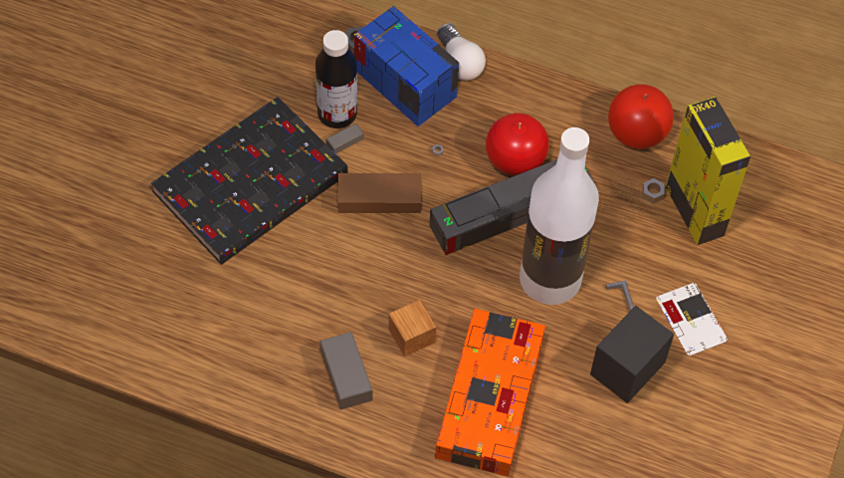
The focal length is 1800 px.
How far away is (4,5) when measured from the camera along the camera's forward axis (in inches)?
93.66

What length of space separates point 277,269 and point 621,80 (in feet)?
4.469

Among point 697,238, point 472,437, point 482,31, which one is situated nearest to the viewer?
point 472,437

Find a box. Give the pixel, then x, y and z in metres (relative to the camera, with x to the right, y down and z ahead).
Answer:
[490, 392], at (0.078, 0.176, 2.069)

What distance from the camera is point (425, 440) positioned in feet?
6.813

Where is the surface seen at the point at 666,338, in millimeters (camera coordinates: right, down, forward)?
(280, 114, 2069)

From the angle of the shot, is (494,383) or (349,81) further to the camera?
(349,81)

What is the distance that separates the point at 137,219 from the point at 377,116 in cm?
33.3

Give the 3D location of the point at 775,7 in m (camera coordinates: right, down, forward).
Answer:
(0.683, -0.447, 3.485)

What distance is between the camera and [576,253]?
207.6 centimetres

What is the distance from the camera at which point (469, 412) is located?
2.055 m

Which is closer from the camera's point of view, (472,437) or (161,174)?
(472,437)

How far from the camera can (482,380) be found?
2.076 meters

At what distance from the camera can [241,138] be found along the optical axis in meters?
2.257

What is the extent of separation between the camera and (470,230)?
217.7 centimetres

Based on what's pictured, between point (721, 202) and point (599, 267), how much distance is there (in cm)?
16.9

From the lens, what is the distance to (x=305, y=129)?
2267 millimetres

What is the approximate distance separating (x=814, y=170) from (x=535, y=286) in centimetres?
41.0
